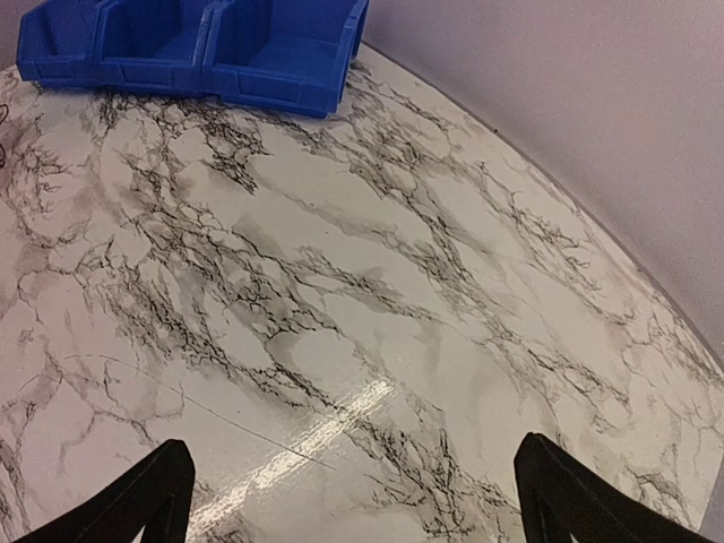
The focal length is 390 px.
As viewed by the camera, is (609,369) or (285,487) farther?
(609,369)

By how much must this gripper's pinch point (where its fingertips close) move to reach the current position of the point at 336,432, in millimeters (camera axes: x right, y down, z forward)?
(-12, 57, 150)

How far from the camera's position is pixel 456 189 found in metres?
0.39

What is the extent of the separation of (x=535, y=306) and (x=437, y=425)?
151mm

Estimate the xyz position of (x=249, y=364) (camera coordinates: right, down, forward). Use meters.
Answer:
(-0.071, 0.067, 0.259)

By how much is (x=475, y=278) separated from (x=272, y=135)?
252mm

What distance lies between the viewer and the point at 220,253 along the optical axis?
0.30m

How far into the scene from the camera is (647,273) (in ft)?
1.28

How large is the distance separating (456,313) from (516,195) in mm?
185

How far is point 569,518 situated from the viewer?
6.6cm

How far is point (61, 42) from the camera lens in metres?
0.40

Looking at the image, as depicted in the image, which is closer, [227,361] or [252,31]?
[227,361]

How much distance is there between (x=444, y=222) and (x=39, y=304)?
37.0 centimetres

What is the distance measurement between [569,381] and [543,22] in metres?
0.40

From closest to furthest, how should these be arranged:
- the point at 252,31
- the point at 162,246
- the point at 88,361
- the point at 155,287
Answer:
the point at 88,361 → the point at 155,287 → the point at 162,246 → the point at 252,31

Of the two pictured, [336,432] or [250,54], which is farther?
[250,54]

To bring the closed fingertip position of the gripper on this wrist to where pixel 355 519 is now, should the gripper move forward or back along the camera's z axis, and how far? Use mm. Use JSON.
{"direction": "forward", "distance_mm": 120}

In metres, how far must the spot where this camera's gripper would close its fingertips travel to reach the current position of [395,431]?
0.17

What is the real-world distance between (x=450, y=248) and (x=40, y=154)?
1.497ft

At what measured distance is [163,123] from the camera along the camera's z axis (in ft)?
1.25

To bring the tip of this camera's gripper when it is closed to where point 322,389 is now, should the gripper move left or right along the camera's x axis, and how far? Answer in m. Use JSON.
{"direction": "left", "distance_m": 0.021}

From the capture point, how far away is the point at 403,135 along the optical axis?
429 millimetres

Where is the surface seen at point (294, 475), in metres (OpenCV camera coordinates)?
(-0.037, 0.132, 0.224)

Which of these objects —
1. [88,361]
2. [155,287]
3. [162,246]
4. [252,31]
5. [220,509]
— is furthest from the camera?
[252,31]

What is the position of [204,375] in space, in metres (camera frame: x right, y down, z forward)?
(-0.102, 0.073, 0.248)

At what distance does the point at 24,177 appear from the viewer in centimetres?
31.0

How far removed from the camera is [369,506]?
0.22 meters
